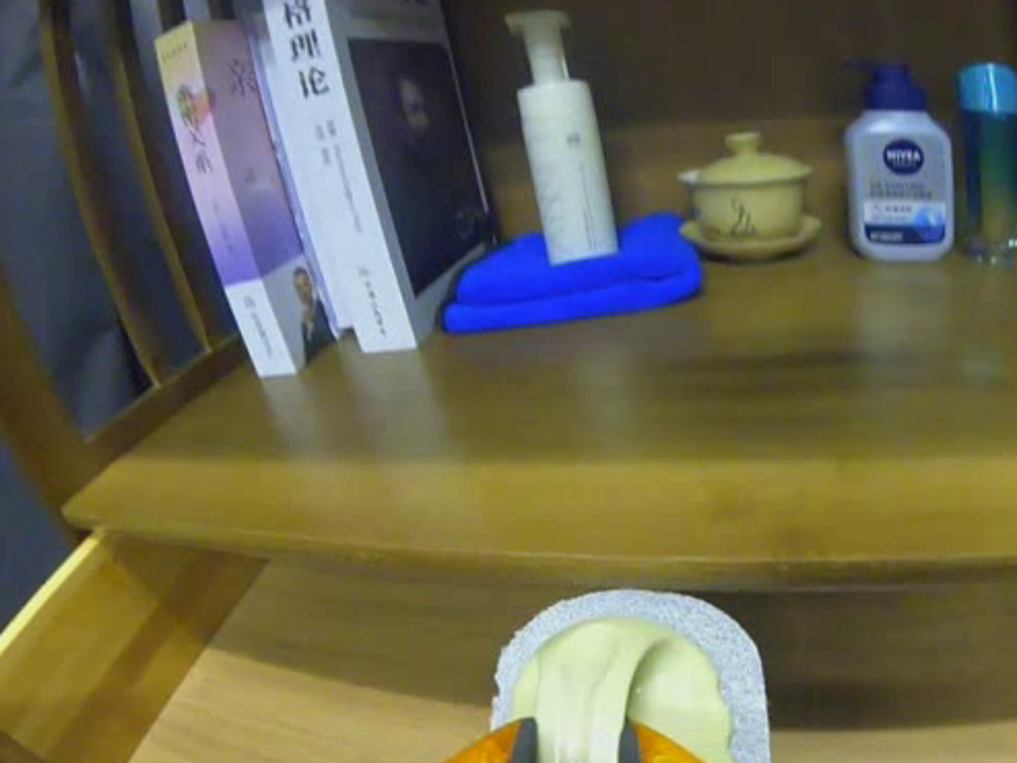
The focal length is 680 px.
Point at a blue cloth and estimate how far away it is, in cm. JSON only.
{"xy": [514, 293], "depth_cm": 33.6}
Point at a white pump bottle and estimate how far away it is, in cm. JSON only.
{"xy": [560, 122], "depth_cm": 32.8}
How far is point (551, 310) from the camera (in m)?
0.334
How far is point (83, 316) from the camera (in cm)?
66.8
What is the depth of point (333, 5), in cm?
23.3
